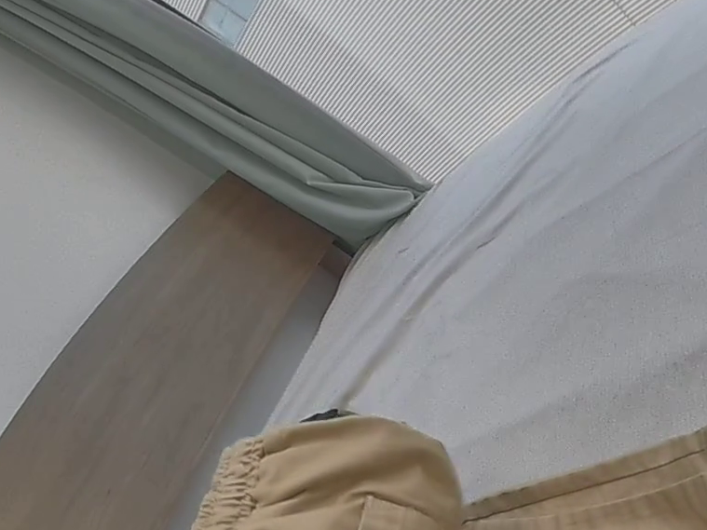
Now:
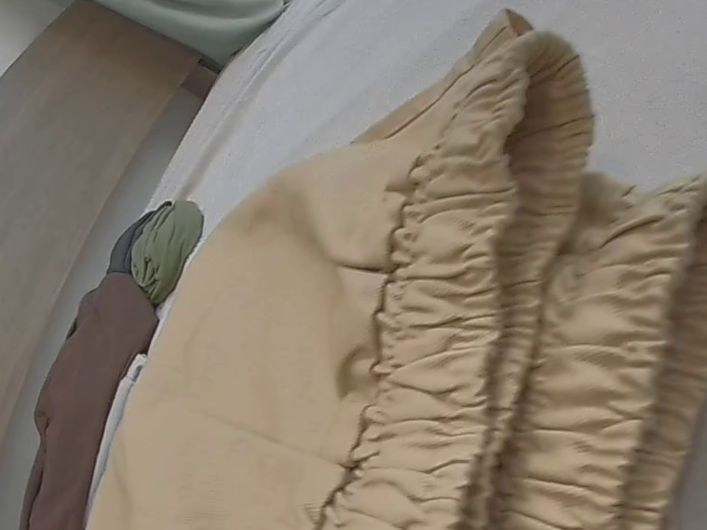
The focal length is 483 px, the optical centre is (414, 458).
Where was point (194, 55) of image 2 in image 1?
[330, 237]
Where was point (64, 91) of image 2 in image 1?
[215, 263]
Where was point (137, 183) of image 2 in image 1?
[277, 358]
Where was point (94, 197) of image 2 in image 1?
[239, 367]
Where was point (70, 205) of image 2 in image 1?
[216, 372]
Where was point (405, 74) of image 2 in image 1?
[620, 405]
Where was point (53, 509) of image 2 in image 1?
out of view
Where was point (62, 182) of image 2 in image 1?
[211, 349]
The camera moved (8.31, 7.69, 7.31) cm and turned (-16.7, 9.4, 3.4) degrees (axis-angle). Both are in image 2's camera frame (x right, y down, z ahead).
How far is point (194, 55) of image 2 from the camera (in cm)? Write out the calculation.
Same point in image 1: (330, 237)
Lens distortion: too large to triangulate
Depth by eye ~ 100.7 cm
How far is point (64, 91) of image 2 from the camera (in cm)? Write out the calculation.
Same point in image 1: (215, 263)
Lens distortion: too large to triangulate
Depth by eye ~ 79.2 cm
